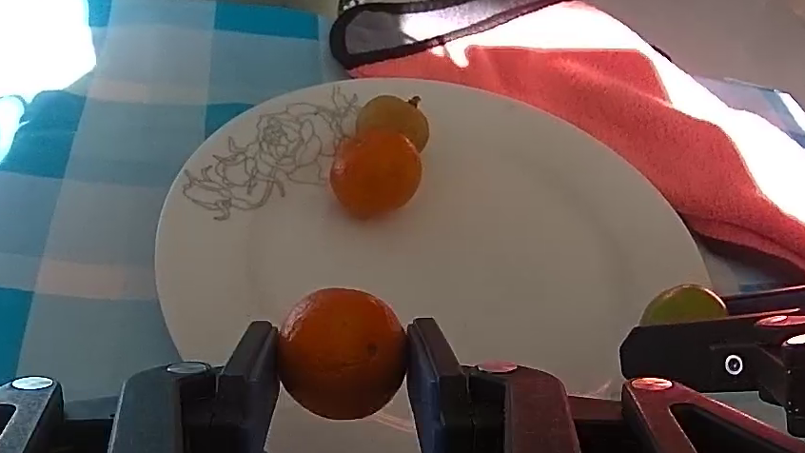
<question>How broad is the small round orange fruit near (376, 167)?
[A] 0.03 m
[B] 0.07 m</question>
<answer>A</answer>
<question>I want to know how far the red towel is from the camera.
[A] 0.29 m
[B] 0.15 m</question>
<answer>A</answer>
<question>In this picture, how far from the camera is the green fruit near (688, 301)?
[A] 0.29 m
[B] 0.18 m</question>
<answer>B</answer>
